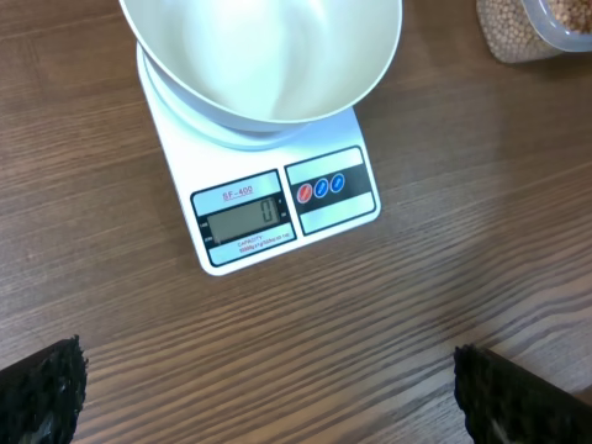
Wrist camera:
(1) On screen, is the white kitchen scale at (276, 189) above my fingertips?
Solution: Yes
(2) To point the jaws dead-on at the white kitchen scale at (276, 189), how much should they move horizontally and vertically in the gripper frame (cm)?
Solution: Left 0.2 cm, down 3.6 cm
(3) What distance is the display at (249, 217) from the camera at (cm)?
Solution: About 29.1 cm
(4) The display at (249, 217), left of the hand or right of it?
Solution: Left
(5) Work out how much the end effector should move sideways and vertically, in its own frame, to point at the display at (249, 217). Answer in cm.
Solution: Left 2.1 cm, down 5.2 cm
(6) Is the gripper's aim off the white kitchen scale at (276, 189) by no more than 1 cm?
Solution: No
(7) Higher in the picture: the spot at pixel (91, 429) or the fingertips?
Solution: The fingertips
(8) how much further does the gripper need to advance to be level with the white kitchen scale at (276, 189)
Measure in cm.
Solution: About 20.7 cm
